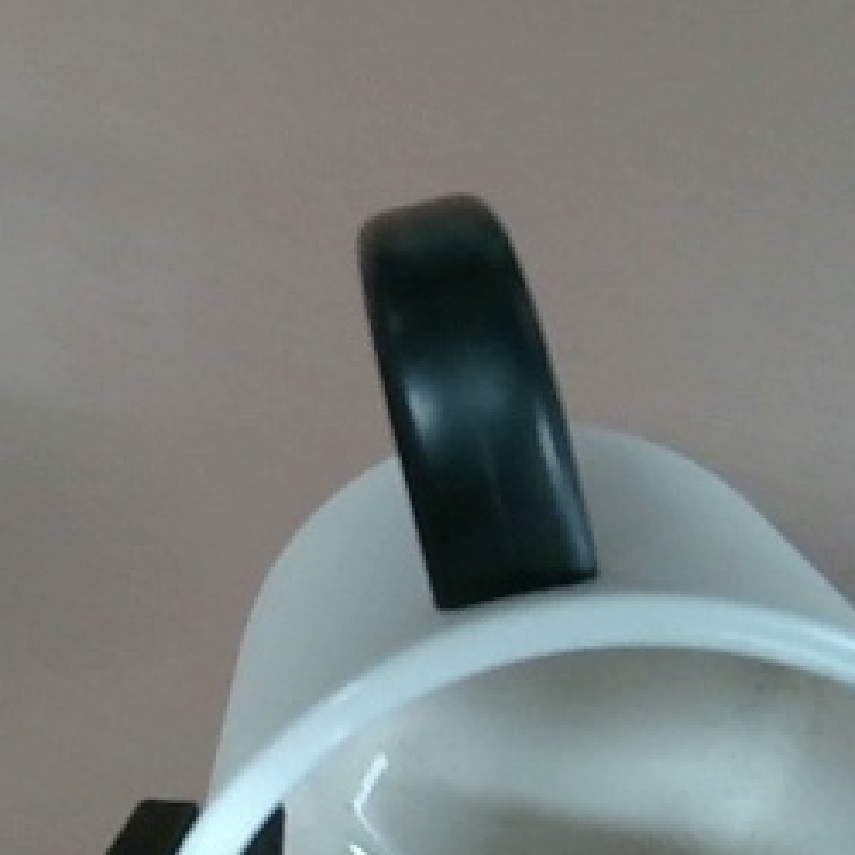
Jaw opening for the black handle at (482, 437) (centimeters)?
1.4cm

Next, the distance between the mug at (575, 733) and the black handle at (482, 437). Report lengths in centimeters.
9.5cm

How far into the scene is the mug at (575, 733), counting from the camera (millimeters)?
197mm

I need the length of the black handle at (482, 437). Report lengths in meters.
0.036m

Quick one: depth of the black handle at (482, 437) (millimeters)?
117mm

